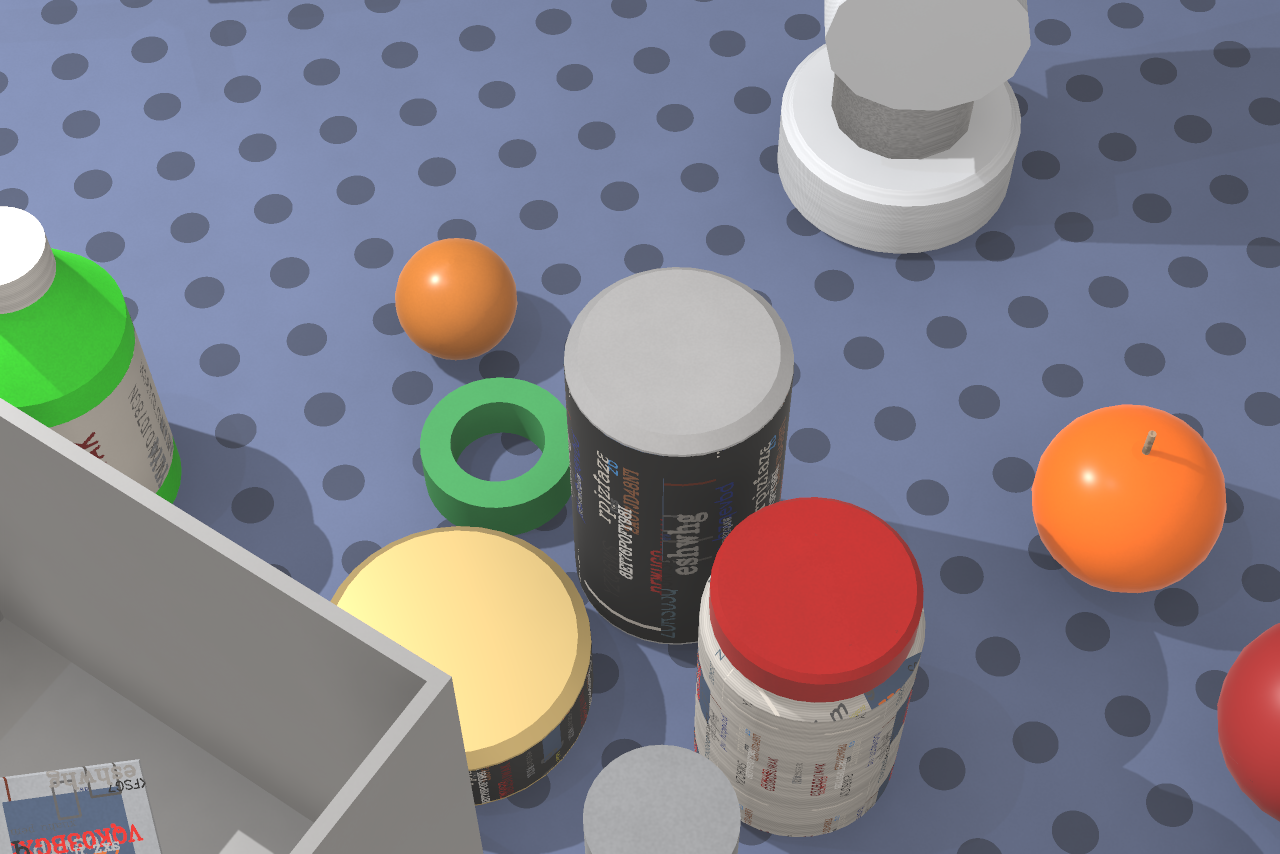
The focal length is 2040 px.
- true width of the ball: 1.6 inches
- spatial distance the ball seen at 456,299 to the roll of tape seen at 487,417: 1.7 inches
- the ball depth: 27.4 inches
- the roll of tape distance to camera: 27.7 inches
